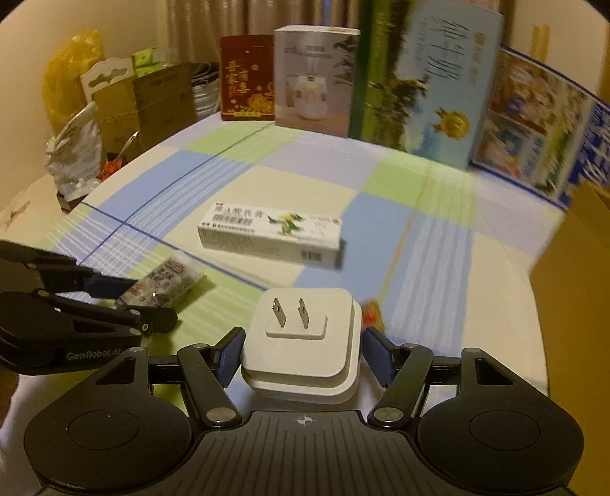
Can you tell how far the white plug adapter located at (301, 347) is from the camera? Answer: 12.0 cm
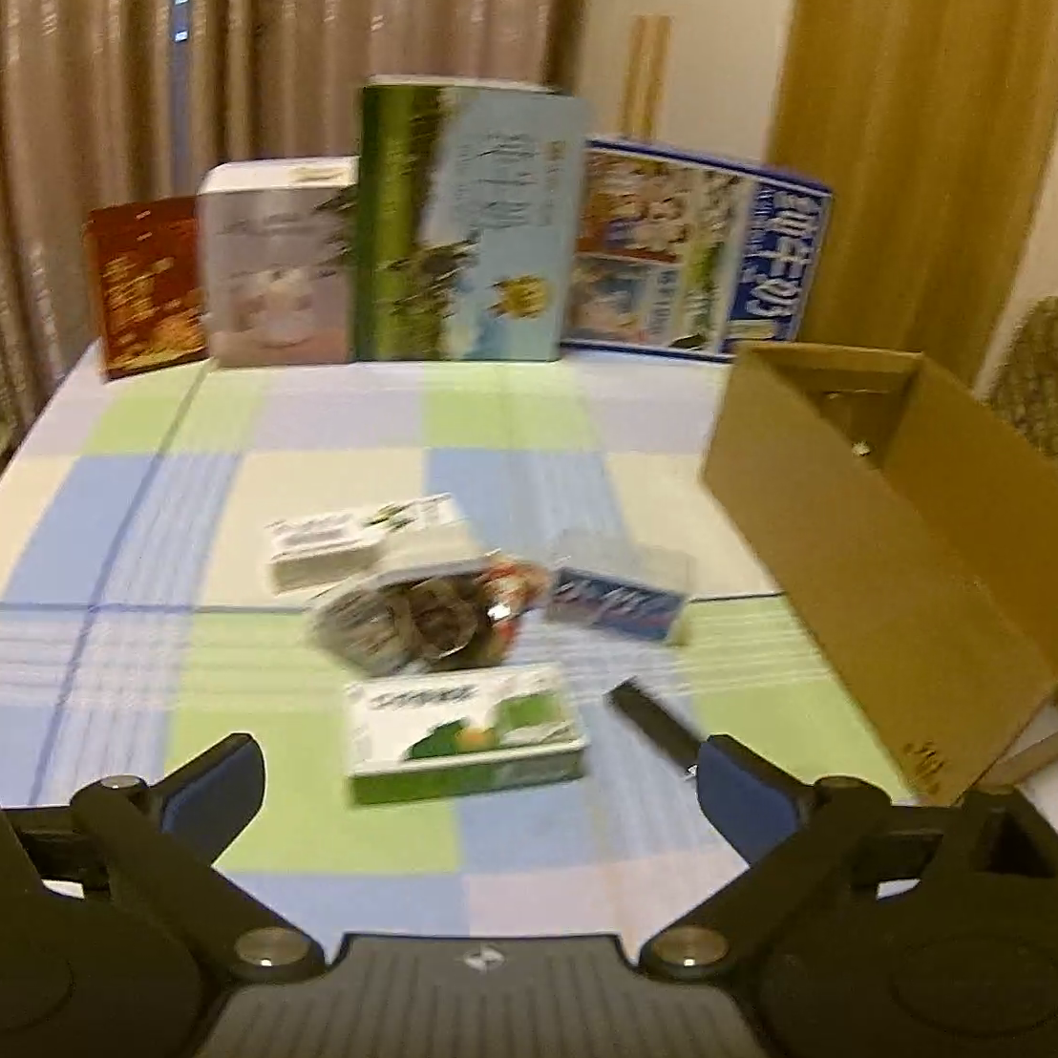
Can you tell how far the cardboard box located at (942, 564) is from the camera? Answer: 31.8 cm
